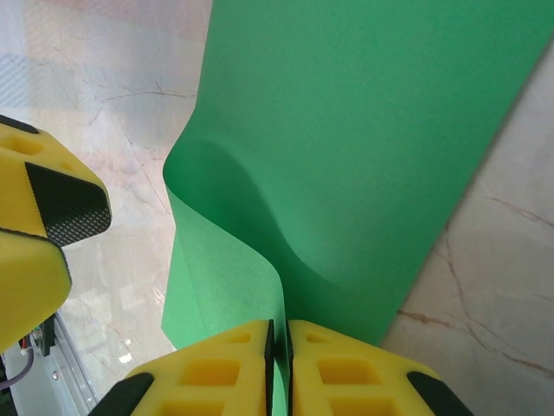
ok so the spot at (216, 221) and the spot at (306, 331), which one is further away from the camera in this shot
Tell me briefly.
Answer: The spot at (216, 221), I'd say.
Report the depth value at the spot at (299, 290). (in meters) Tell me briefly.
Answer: 0.099 meters or so.
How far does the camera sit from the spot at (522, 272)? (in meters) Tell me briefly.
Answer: I'd say 0.062 meters.
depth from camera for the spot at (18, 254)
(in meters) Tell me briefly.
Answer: About 0.067 meters.
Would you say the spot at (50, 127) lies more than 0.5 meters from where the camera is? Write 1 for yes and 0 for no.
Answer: 0
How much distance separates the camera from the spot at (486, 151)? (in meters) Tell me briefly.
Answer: Estimated at 0.063 meters.
